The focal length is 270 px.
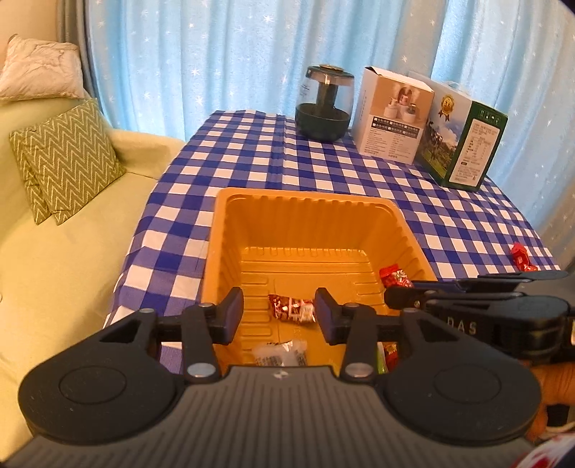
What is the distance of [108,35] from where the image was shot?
2.432 feet

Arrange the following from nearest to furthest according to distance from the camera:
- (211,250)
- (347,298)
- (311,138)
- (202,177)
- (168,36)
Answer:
(211,250)
(347,298)
(202,177)
(311,138)
(168,36)

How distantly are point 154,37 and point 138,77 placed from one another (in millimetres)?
197

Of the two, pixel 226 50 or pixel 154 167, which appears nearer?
pixel 226 50

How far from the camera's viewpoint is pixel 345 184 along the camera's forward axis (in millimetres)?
445

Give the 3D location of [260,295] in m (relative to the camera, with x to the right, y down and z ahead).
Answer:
(-0.021, 0.070, 0.270)

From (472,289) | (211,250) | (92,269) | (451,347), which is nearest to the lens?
(451,347)

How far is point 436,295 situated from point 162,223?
0.310 metres

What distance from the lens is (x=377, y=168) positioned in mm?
514

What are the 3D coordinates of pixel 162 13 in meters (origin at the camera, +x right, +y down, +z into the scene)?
(-0.444, -0.802, 0.693)

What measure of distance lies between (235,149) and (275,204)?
0.250 metres

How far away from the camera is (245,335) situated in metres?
0.234

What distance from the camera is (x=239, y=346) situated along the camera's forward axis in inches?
8.67

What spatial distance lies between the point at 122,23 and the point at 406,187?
121.8cm

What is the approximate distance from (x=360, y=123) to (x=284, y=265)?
0.408 meters

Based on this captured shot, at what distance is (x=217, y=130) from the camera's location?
562 millimetres

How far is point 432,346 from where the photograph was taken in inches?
2.49

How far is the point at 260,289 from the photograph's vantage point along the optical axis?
27.5 centimetres

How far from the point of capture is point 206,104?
2.959 ft

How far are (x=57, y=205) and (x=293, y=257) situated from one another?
911 millimetres

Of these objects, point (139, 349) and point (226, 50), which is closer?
point (139, 349)

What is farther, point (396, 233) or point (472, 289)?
point (396, 233)

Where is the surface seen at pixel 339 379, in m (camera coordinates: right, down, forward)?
(0.015, 0.038, 0.058)
